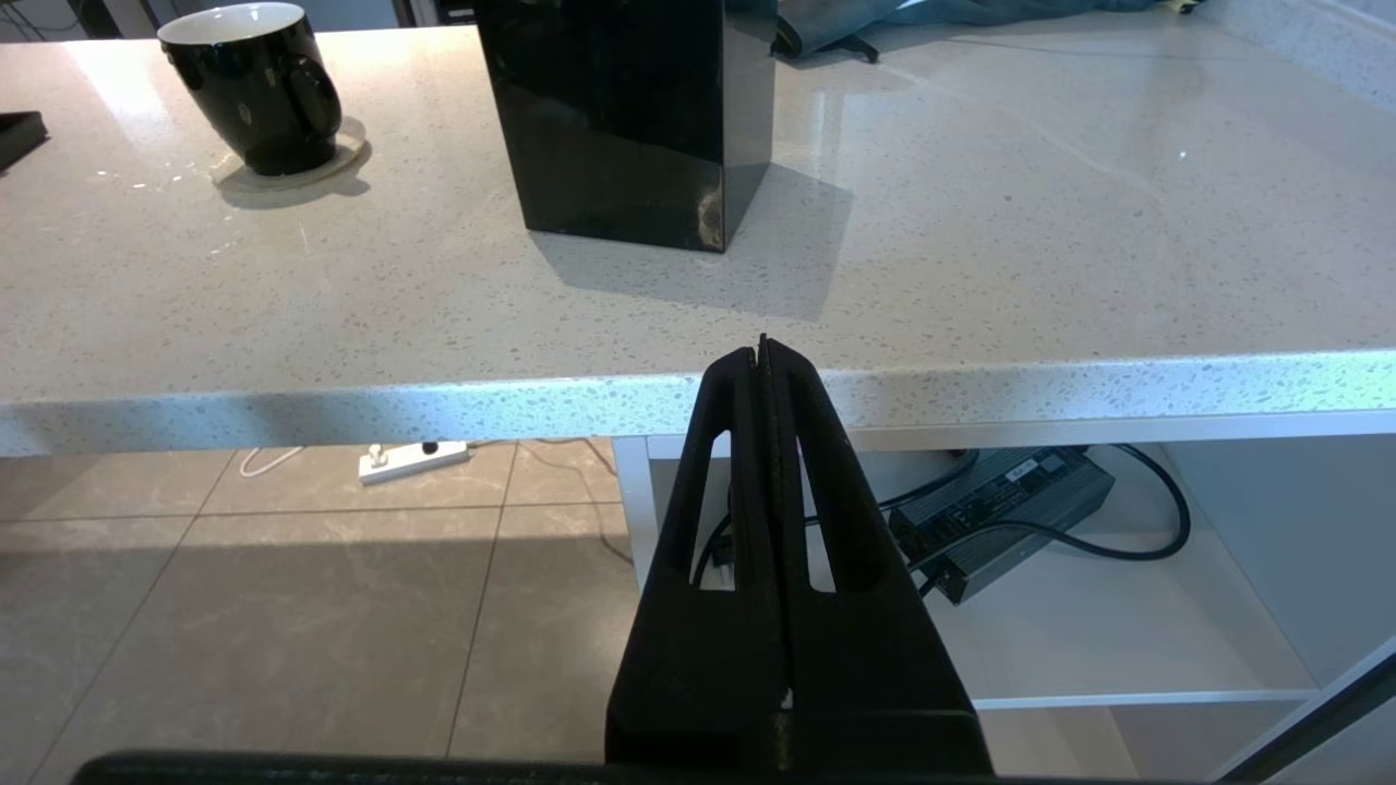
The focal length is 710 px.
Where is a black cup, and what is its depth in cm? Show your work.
Pixel: (240, 47)
Edge pixels: (202, 110), (321, 63)
Span in the image = sqrt((321 - 202)^2 + (110 - 63)^2) = 128 px
Real span: about 8.2 cm
Depth = focal length * real span / span in the image = 710 * 8.2 / 128 = 45.5 cm
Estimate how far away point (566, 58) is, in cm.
33.6
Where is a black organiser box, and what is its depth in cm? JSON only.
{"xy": [633, 80], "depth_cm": 33.3}
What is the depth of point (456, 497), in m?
1.296
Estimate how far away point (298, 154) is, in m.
0.485
